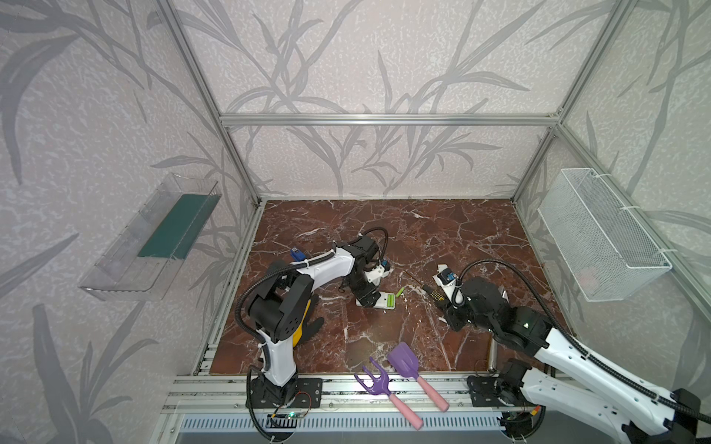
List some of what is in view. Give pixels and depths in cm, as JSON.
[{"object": "aluminium frame profiles", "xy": [261, 201], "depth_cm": 127.9}]
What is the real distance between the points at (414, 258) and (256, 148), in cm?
76.1
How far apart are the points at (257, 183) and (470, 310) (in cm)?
102.7
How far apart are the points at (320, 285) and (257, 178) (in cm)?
79.9
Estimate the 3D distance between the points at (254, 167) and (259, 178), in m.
0.059
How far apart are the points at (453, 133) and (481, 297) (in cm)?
70.1
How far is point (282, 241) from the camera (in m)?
1.103
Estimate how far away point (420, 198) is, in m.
1.268
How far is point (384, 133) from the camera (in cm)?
104.6
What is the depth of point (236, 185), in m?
1.142
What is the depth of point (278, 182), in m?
1.222
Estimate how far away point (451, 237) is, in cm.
111.8
